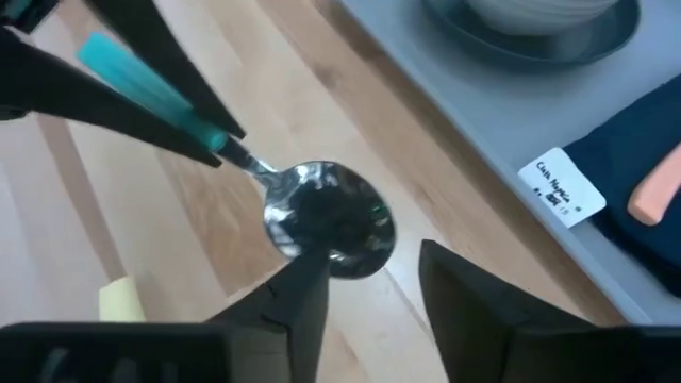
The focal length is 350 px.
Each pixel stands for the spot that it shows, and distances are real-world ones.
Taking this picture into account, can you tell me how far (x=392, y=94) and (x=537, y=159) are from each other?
0.387ft

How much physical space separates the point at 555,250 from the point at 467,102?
0.420ft

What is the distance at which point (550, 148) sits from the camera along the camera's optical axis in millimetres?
261

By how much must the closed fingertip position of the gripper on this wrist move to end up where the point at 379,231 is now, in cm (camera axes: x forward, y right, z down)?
(2.6, 0.4, -0.4)

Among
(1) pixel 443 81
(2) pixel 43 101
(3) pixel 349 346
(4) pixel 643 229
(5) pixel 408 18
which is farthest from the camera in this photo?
(5) pixel 408 18

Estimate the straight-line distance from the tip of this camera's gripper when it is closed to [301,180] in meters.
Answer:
0.04

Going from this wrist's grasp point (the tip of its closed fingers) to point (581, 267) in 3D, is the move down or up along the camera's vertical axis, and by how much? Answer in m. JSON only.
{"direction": "down", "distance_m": 0.025}

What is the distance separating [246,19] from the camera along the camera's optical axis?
306mm

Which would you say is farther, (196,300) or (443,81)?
(443,81)

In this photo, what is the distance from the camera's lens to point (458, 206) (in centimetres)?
23.7

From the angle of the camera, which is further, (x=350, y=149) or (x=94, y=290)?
(x=350, y=149)

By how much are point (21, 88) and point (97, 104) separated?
0.72 inches

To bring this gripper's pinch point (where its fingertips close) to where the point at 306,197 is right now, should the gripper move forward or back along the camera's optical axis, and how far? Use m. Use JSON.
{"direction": "forward", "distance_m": 0.020}

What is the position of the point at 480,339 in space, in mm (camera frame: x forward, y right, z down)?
(68, 28, 29)

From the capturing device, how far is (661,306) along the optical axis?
8.29 inches

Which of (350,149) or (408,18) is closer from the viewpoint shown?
(350,149)

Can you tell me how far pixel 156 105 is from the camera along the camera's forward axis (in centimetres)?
12.4

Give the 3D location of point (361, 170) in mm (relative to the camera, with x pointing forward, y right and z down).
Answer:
(245, 13, -16)

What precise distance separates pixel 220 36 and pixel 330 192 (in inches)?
9.25

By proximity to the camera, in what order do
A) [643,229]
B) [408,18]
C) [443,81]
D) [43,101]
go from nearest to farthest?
[43,101] < [643,229] < [443,81] < [408,18]

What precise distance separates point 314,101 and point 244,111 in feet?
0.18

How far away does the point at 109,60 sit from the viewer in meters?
0.12

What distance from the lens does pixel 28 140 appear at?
0.781ft

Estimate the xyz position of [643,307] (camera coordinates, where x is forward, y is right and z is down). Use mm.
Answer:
(209, 184, 70)

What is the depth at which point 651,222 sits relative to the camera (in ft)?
0.72

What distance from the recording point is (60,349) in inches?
1.40

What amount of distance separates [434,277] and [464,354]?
2.1 cm
